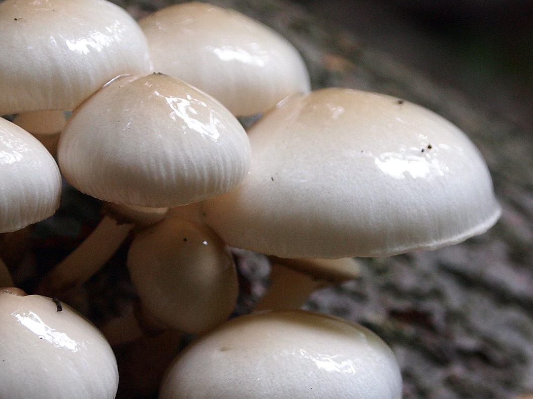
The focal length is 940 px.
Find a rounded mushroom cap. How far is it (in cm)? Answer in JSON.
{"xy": [355, 180], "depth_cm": 15.7}
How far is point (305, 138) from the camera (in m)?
0.16
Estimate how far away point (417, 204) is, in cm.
15.8
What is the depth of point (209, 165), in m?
0.15
